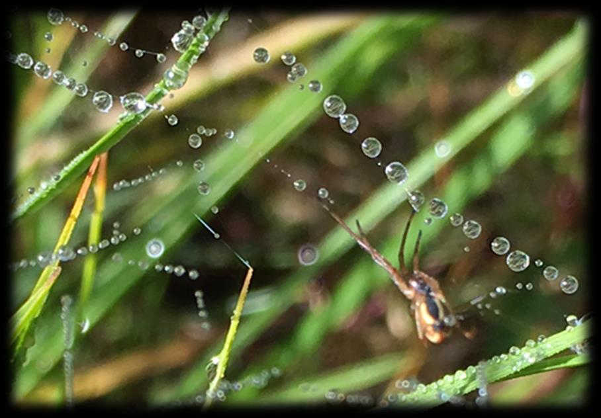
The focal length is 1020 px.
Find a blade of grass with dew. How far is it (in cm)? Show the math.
Location: (391, 193)
Edge pixels: (156, 398), (583, 28)
Apparent size = √((583 − 156)² + (398 − 28)²) = 565 px
Physical size ≈ 5.0 cm
Distance = focal length × physical size / apparent size = 1020 × 5.0 / 565 = 9.0 cm
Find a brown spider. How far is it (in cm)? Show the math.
Location: (414, 286)
Edge pixels: (323, 204), (466, 336)
Apparent size = √((466 − 323)² + (336 − 204)²) = 195 px
Physical size ≈ 1.5 cm
Distance = focal length × physical size / apparent size = 1020 × 1.5 / 195 = 7.8 cm
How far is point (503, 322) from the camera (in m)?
0.097
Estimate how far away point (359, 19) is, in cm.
9.5
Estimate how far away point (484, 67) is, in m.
0.107
